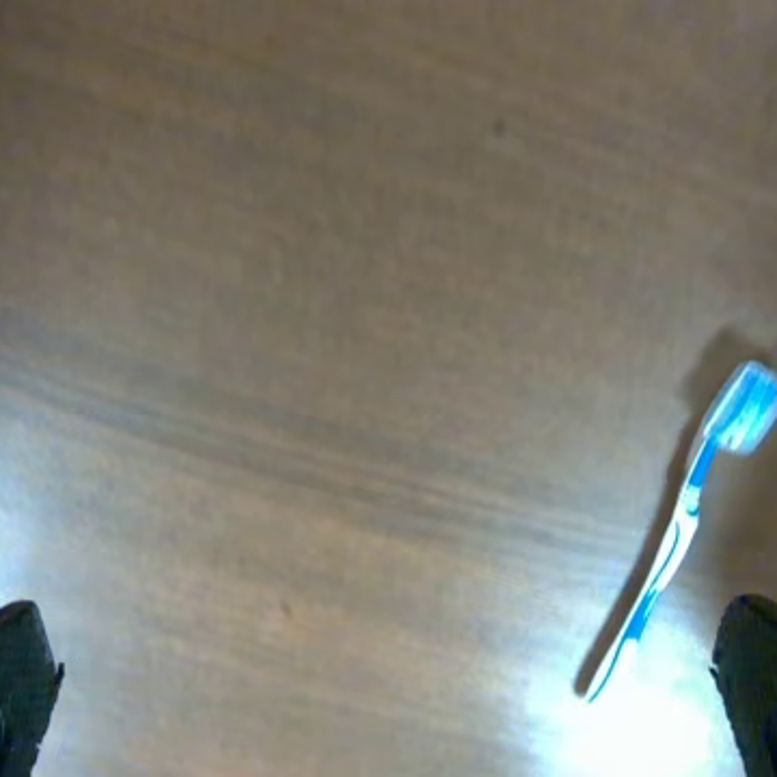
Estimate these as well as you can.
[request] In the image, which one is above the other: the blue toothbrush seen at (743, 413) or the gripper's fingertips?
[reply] the blue toothbrush seen at (743, 413)
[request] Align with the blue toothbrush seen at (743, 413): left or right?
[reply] right
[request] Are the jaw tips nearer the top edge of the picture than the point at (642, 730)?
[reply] yes
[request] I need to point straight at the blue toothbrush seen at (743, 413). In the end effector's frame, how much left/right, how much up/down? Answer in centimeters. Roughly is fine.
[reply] 15 cm to the right, 7 cm down
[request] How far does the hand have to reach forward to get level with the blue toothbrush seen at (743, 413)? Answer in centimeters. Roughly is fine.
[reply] roughly 19 cm
